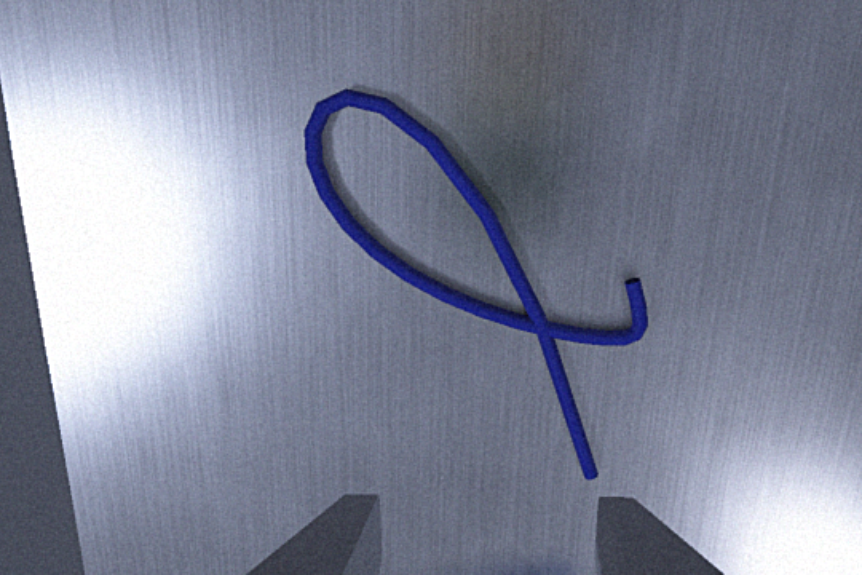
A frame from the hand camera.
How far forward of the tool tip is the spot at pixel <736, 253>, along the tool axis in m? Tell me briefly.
0.122 meters ahead.
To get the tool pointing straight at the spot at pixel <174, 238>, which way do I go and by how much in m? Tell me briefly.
0.106 meters to the left and 0.021 meters up, roughly.
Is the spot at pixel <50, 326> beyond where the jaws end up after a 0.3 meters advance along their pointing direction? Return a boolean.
false
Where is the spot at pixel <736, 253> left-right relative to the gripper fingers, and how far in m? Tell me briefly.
0.081 meters to the right or so.
